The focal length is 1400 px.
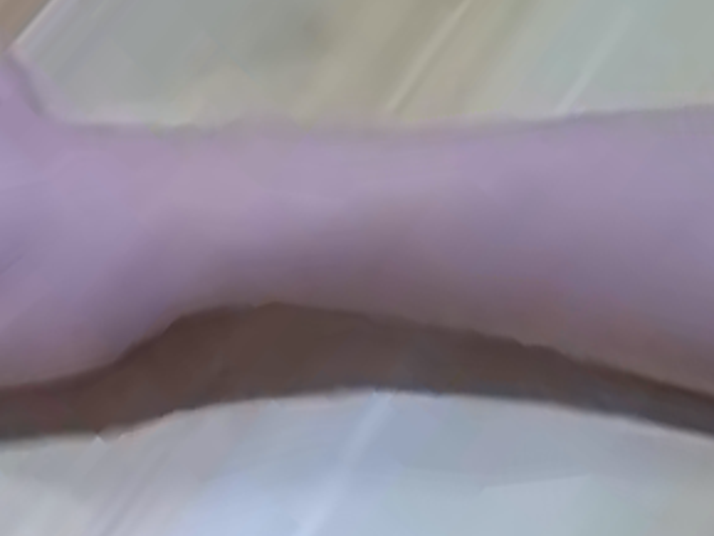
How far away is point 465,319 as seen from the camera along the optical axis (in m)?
0.371

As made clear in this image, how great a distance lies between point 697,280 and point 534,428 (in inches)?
2.29

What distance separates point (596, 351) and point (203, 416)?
104 millimetres

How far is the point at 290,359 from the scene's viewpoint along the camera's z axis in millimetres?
375

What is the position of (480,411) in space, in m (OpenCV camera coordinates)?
(0.032, 0.038, 0.377)

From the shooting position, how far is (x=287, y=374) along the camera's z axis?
14.81 inches

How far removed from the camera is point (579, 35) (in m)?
0.504

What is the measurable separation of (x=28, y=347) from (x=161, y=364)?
0.035m

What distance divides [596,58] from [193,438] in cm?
22.1

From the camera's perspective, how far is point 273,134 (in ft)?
1.215

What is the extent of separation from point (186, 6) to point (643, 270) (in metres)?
0.198

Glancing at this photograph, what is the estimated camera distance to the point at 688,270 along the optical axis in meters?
0.359

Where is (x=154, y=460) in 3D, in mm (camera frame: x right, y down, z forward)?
(-53, 50, 363)

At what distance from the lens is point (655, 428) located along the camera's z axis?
380 mm

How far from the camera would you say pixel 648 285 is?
0.362 m

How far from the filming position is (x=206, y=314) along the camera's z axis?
367 millimetres

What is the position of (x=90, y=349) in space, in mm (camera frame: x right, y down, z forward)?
(-70, 21, 364)
